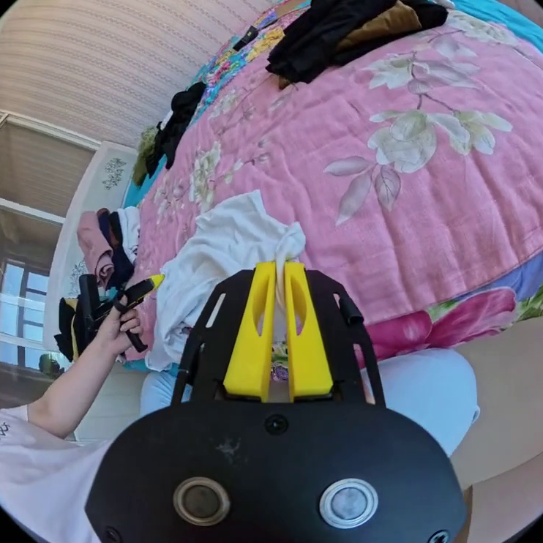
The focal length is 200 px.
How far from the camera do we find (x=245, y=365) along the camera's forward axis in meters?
0.066

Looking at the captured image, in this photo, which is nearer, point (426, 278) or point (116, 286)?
point (426, 278)

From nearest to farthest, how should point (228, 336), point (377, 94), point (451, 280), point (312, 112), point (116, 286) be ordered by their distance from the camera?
point (228, 336) < point (451, 280) < point (377, 94) < point (312, 112) < point (116, 286)

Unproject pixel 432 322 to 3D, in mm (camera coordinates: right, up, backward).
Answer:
(136, -44, -139)

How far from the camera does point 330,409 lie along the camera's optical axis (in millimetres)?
47

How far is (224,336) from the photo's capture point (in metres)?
0.076

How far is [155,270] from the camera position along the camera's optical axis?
51.2cm

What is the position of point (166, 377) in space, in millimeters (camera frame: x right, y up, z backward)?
(-293, -296, -486)

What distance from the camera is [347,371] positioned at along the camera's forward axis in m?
0.062

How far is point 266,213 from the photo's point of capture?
9.83 inches

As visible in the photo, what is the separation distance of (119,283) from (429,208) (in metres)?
0.966

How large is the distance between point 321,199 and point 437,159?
0.119 meters

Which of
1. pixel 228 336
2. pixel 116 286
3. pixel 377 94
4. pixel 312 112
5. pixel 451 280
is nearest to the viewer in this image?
pixel 228 336

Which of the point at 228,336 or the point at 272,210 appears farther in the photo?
the point at 272,210

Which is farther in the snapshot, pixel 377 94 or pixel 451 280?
pixel 377 94

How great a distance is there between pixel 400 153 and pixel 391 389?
0.708 feet

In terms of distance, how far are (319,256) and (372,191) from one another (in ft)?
0.259

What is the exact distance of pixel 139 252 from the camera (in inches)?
26.36

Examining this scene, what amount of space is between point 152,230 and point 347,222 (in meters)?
0.637

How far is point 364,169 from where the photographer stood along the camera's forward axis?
0.560ft

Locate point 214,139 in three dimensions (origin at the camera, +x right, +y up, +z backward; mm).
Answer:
(-142, 317, -424)

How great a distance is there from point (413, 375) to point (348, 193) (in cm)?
18.0

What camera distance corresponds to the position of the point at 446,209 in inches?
4.72
